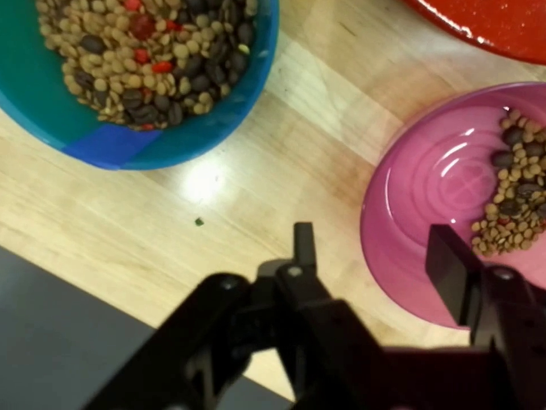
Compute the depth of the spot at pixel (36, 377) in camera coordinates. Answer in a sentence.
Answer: The distance between the lens and the spot at pixel (36, 377) is 178.9 centimetres.
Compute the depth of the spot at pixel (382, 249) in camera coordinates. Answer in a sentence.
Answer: The distance between the lens and the spot at pixel (382, 249) is 21.8 centimetres.
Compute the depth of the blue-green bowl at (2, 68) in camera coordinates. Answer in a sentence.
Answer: The distance between the lens and the blue-green bowl at (2, 68) is 17.1 centimetres.
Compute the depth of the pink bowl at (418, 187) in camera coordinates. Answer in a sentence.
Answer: The distance between the lens and the pink bowl at (418, 187) is 21.9 centimetres.
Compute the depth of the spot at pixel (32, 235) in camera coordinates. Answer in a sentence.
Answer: The distance between the lens and the spot at pixel (32, 235) is 26.3 centimetres.
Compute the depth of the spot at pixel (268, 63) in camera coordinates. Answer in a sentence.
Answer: The distance between the lens and the spot at pixel (268, 63) is 15.3 centimetres.
